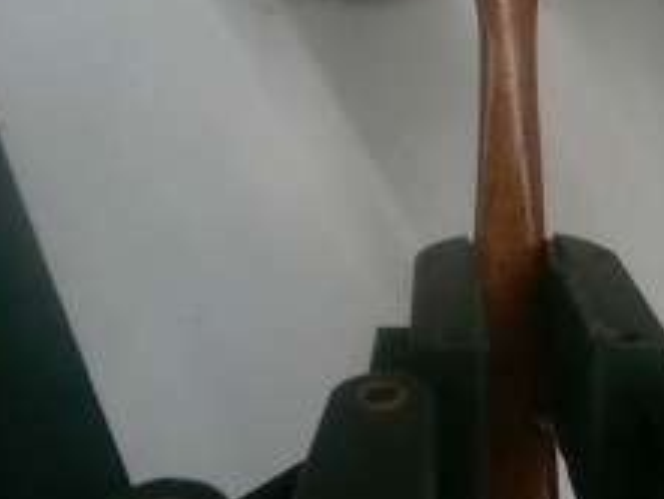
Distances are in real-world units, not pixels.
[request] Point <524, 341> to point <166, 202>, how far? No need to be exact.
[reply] 0.14 m
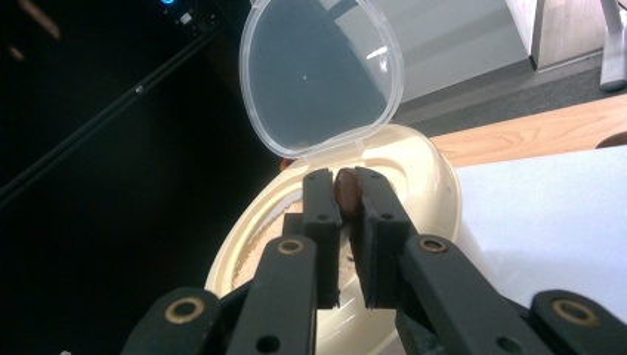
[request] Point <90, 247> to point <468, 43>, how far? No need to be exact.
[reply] 1.85 m
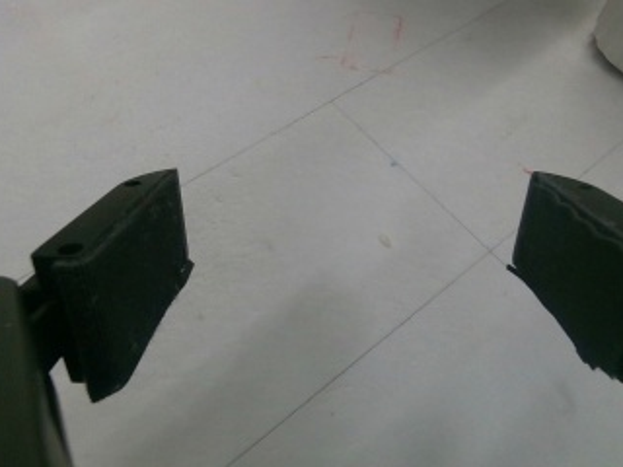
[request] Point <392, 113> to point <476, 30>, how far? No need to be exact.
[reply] 0.07 m
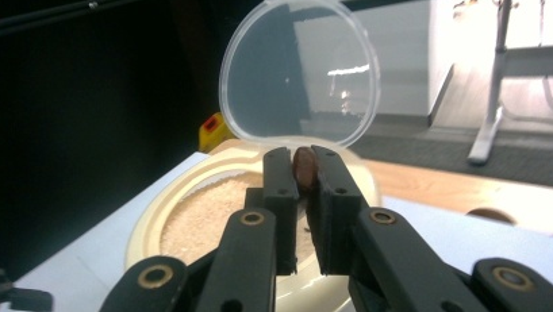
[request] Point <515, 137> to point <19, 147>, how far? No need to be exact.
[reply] 2.14 m
